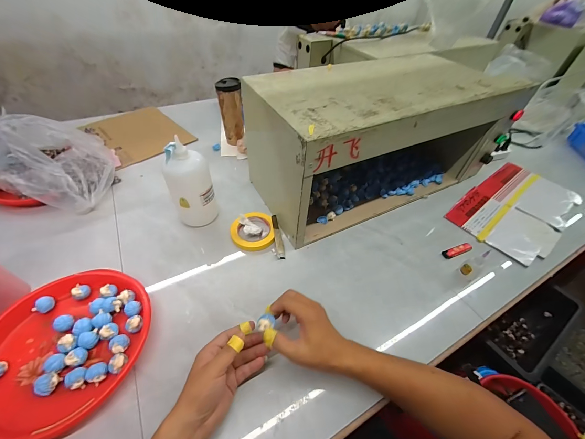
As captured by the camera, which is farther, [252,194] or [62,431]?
[252,194]

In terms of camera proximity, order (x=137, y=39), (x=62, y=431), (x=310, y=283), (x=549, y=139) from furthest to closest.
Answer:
(x=137, y=39), (x=549, y=139), (x=310, y=283), (x=62, y=431)

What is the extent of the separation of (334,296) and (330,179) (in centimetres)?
34.3

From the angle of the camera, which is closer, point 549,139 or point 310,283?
point 310,283

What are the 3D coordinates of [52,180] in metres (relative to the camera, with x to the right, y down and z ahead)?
(-0.569, -0.093, 0.604)

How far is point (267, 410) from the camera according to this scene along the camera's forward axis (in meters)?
0.387

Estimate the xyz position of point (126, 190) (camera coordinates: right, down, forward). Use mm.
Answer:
(-455, -80, 699)

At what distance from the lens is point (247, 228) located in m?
0.591

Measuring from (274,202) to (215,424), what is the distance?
43.0 centimetres

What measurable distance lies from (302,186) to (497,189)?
0.631 meters

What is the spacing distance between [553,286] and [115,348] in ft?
4.220

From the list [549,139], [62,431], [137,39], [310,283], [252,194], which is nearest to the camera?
[62,431]

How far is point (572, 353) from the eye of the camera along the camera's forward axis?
1.095 meters

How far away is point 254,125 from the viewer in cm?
58.0

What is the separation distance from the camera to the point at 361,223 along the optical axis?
64.8cm

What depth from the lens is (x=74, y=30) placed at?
142.4cm

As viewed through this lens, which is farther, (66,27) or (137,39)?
(137,39)

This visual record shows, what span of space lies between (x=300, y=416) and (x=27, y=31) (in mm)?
2090

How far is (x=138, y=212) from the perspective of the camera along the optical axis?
65.5 cm

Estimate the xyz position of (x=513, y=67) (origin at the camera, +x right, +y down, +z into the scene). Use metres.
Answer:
(0.918, -0.632, 1.059)

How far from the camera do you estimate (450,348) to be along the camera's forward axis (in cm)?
47.4

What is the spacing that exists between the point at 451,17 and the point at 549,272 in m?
0.563

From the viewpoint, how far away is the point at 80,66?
1558mm
